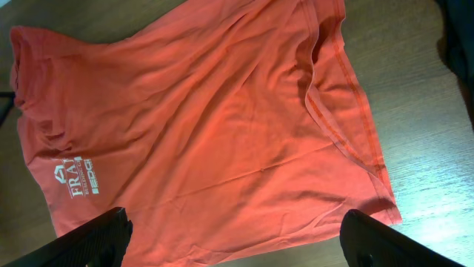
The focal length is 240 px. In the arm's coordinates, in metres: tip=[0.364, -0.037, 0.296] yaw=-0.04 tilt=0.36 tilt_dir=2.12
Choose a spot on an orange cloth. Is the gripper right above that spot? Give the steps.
Orange cloth: at (196, 123)
Where the gripper would land: (273, 130)
Gap right in the image ~ -0.130 m
Gap up in the image ~ 0.009 m
Image right, in the arm's axes = (cos(yaw), sin(yaw)) = (cos(-0.04), sin(-0.04)) = (0.999, -0.040)
Image up, in the arm's axes = (-sin(yaw), cos(yaw)) = (0.040, 0.999)
Move = gap right * image right + gap up * image up = -0.130 * (0.999, -0.040) + 0.009 * (0.040, 0.999) = (-0.130, 0.014) m
Goal = tip + move = (0.364, -0.037) + (-0.130, 0.014) = (0.234, -0.023) m
Length of the move = sqrt((-0.130)**2 + 0.014**2) = 0.131 m
Lined up (within 0.02 m)? 0.131 >= 0.02, so no
